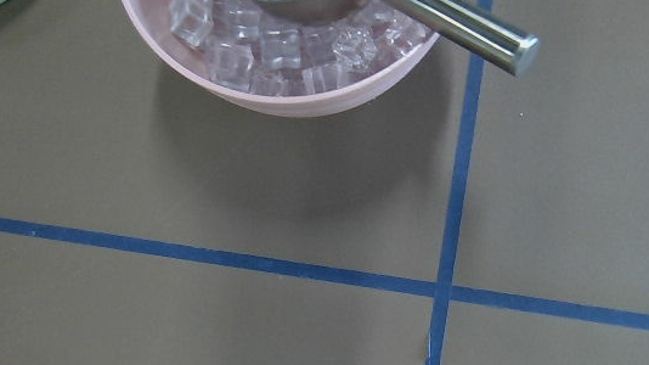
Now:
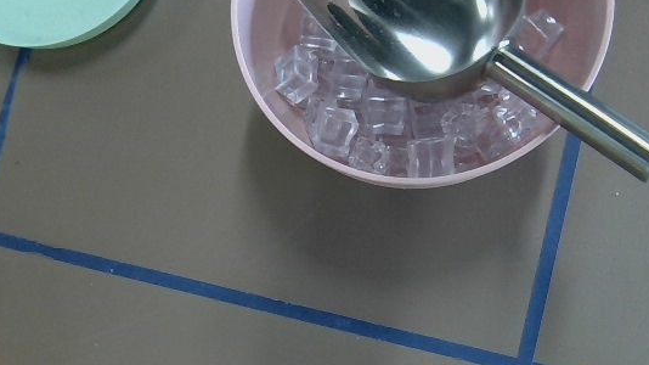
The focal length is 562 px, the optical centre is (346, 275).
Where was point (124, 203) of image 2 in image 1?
[41, 166]
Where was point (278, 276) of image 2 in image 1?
[198, 224]
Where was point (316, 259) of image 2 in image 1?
[234, 204]
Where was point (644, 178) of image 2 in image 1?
[512, 71]
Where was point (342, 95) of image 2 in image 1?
[240, 35]
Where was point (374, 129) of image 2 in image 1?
[274, 64]
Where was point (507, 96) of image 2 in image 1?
[395, 19]
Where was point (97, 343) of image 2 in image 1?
[25, 306]
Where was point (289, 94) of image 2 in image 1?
[188, 37]
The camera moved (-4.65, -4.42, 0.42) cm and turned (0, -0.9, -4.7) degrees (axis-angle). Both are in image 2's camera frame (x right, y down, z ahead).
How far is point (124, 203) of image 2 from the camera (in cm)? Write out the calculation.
Match in image 1: (41, 166)
Lens distortion: small
With the camera's turn undone = (41, 166) rotated by (0, 0.9, 4.7) degrees = (62, 143)
Disparity in x = 62 - 124 = -62 px
Pixels from centre = 62 - 346 = -284 px
Depth = (focal length × move right - pixels from centre × move ahead) / disparity = (562 × (-4.65) - (-284) × 0.42) / (-62) = (-2613.3 - (-119.28)) / (-62) = -2494.02 / (-62) = 40.2 cm
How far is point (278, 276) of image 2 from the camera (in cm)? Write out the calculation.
Match in image 1: (198, 224)
Lens distortion: small
With the camera's turn undone = (198, 224) rotated by (0, 0.9, 4.7) degrees = (212, 213)
Disparity in x = 212 - 278 = -66 px
Pixels from centre = 212 - 346 = -134 px
Depth = (focal length × move right - pixels from centre × move ahead) / disparity = (562 × (-4.65) - (-134) × 0.42) / (-66) = (-2613.3 - (-56.28)) / (-66) = -2557.02 / (-66) = 38.7 cm
